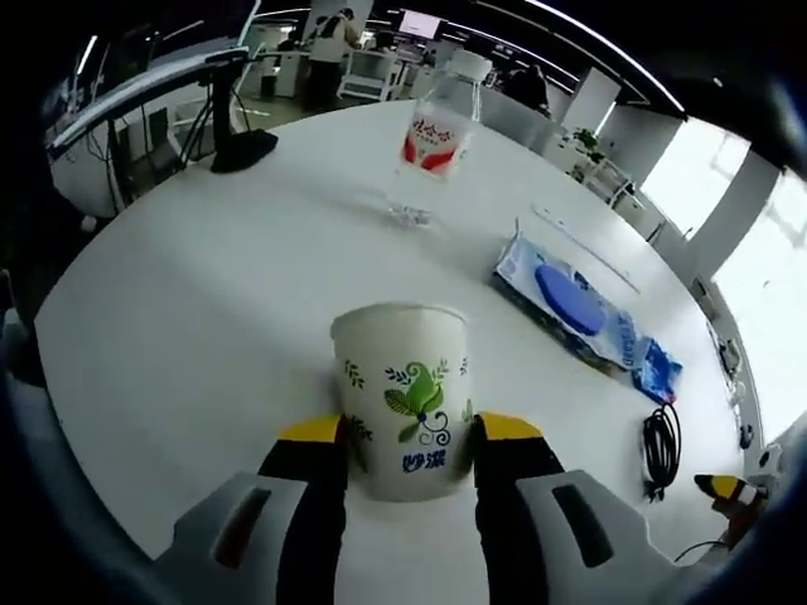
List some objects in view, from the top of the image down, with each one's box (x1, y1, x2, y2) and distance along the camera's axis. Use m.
- clear plastic bottle: [387, 50, 492, 226], 0.185 m
- green potted plant: [572, 129, 605, 164], 2.408 m
- white chair: [583, 159, 632, 208], 2.280 m
- blue wet wipes pack: [494, 233, 644, 371], 0.248 m

